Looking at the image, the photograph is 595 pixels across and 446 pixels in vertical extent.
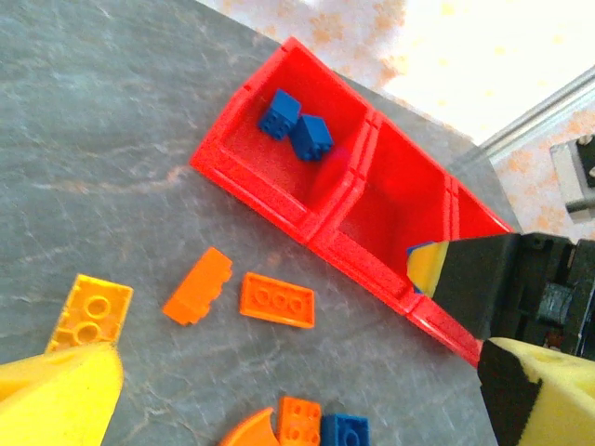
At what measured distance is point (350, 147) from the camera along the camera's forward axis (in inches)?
13.94

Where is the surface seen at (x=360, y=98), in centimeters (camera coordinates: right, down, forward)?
(7.3, -13.7, 39.7)

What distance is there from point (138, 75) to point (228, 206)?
0.153 metres

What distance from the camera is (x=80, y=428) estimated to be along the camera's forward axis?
84mm

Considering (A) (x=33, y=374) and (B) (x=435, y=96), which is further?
(B) (x=435, y=96)

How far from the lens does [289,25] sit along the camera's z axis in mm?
528

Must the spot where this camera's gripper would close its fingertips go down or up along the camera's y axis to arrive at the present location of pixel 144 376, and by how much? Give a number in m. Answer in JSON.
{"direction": "down", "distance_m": 0.062}

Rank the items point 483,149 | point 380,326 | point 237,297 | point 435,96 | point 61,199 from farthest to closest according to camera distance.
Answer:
point 483,149, point 435,96, point 380,326, point 237,297, point 61,199

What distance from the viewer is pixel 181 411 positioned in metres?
0.231

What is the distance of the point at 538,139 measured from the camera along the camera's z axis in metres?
0.745

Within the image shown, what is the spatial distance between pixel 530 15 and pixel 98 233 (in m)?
0.677

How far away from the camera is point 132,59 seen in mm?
348

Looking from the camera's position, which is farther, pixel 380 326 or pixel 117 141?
pixel 380 326

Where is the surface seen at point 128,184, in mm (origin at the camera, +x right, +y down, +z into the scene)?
(-128, -31, 285)

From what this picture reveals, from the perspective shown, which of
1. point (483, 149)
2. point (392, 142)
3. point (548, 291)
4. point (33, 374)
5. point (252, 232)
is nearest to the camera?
point (33, 374)

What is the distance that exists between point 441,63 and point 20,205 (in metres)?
0.634

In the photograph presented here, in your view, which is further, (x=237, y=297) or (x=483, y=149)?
(x=483, y=149)

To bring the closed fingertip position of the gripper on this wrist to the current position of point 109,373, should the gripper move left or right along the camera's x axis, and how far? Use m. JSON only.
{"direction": "left", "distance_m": 0.049}

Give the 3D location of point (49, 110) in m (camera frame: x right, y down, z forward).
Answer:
(-0.186, -0.087, 0.277)

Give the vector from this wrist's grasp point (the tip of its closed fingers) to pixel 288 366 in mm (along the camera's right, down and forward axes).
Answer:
(-5, 78, 193)

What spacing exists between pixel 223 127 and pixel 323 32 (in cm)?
34.7

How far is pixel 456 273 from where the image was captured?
206mm

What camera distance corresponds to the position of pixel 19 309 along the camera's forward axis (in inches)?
8.24

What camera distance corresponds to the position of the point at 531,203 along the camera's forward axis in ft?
2.392

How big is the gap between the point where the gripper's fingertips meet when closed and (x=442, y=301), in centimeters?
14.4

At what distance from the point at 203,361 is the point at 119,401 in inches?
2.22

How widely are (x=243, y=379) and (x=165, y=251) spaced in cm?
11.0
